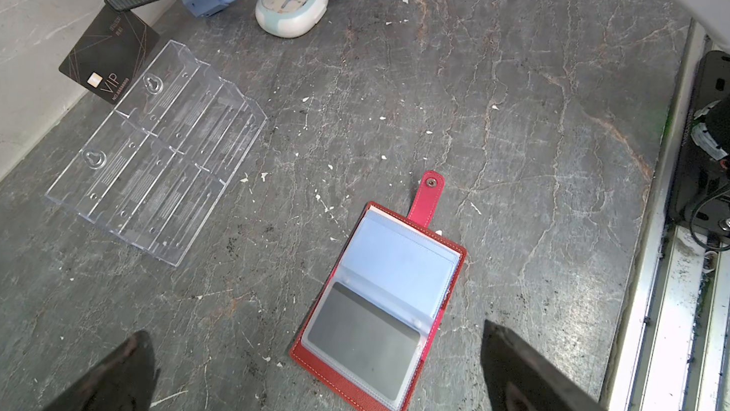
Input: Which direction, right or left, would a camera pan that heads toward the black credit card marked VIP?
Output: Left.
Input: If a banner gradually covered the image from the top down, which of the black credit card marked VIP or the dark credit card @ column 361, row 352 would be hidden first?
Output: The black credit card marked VIP.
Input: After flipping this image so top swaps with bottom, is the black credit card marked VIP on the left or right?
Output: Left.
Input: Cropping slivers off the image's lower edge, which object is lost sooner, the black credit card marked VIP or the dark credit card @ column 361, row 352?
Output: The dark credit card.
